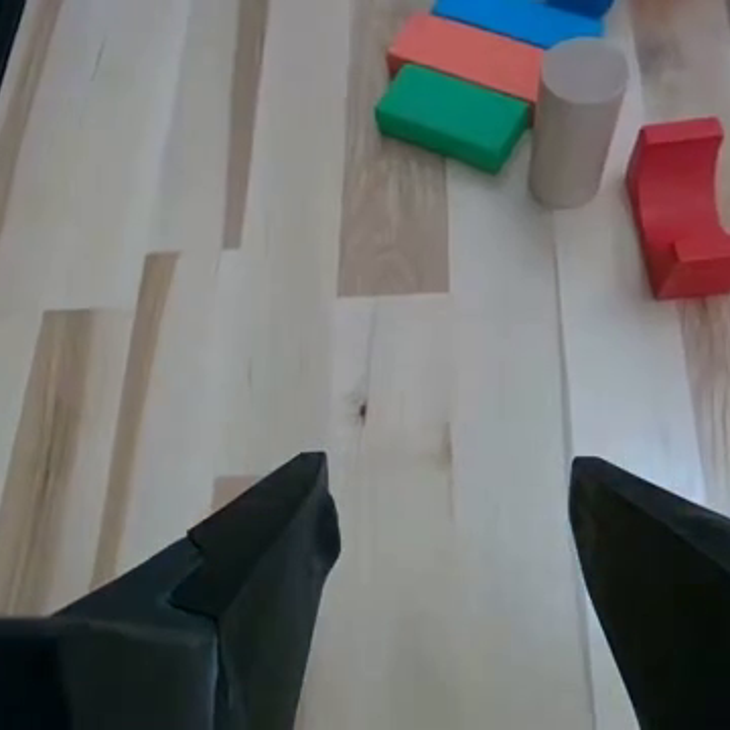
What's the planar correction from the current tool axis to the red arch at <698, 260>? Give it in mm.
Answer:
right 96 and up 11
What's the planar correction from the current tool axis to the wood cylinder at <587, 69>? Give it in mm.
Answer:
right 56 and up 73
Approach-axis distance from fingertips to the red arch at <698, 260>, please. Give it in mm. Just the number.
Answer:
130
